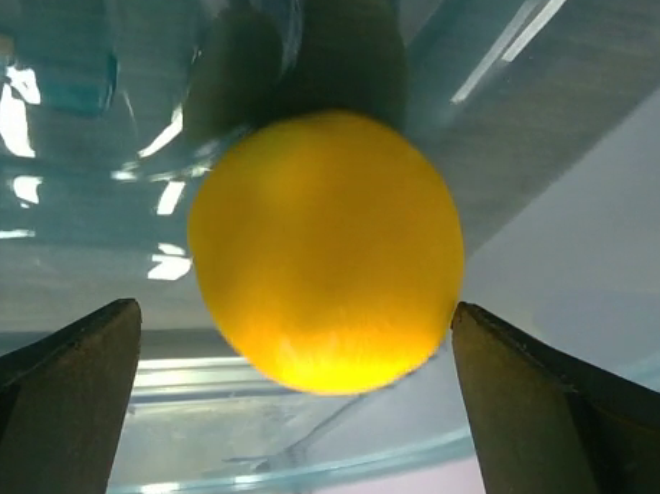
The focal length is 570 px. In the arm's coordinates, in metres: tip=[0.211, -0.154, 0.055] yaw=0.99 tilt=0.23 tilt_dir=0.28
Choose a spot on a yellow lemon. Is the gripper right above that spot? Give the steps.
Yellow lemon: pixel (327, 250)
Spot straight below the gripper: (270, 179)
Offset right in the picture ≈ 0.008 m
Offset up in the picture ≈ 0.034 m, ignoring height (the point only appears below the landing spot because of the viewpoint)
Picture right, in the arm's axes = (cos(yaw), sin(yaw)) = (cos(0.99), sin(0.99)) = (0.549, 0.836)
Picture up, in the arm's axes = (-sin(yaw), cos(yaw)) = (-0.836, 0.549)
Move = offset right · picture right + offset up · picture up = 0.008 · (0.549, 0.836) + 0.034 · (-0.836, 0.549) = (-0.024, 0.025) m
New position = tip + move = (0.211, -0.154) + (-0.024, 0.025) = (0.187, -0.129) m
Length of the move = √((-0.024)² + 0.025²) = 0.035 m
Lined up (within 0.02 m)? 0.035 ≥ 0.02, so no
